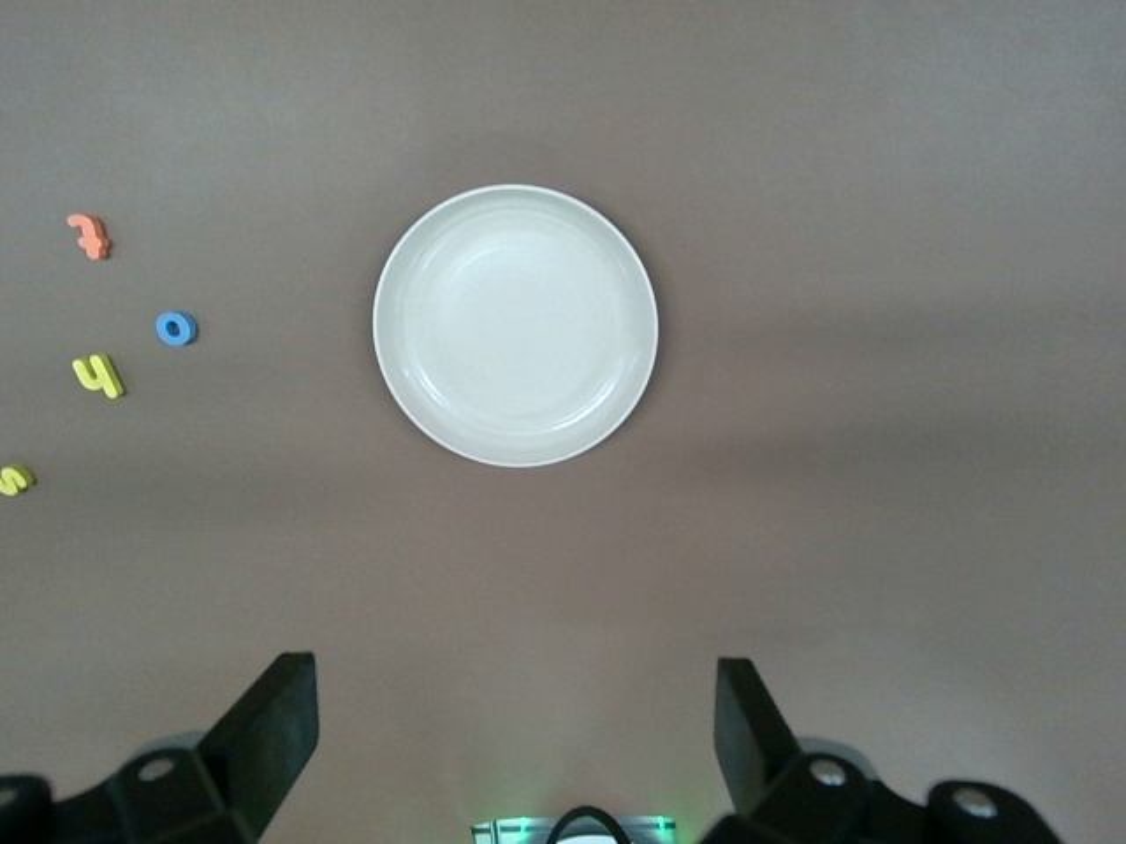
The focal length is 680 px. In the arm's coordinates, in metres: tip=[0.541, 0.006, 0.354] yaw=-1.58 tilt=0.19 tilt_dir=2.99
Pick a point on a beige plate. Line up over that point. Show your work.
Beige plate: at (518, 326)
Spot straight below the gripper: (559, 363)
Error right in the picture ~ -0.029 m
Error up in the picture ~ 0.028 m
Picture right, in the arm's axes = (cos(yaw), sin(yaw)) = (cos(-1.58), sin(-1.58)) = (-0.009, -1.000)
Picture up, in the arm's axes = (-sin(yaw), cos(yaw)) = (1.000, -0.009)
Move = error right * picture right + error up * picture up = -0.029 * (-0.009, -1.000) + 0.028 * (1.000, -0.009) = (0.028, 0.029) m
Target = tip + move = (0.541, 0.006) + (0.028, 0.029) = (0.569, 0.035) m
Distance to move = sqrt(0.028**2 + 0.029**2) = 0.040 m
Lined up to begin with (within 0.02 m)? 0.040 >= 0.02, so no
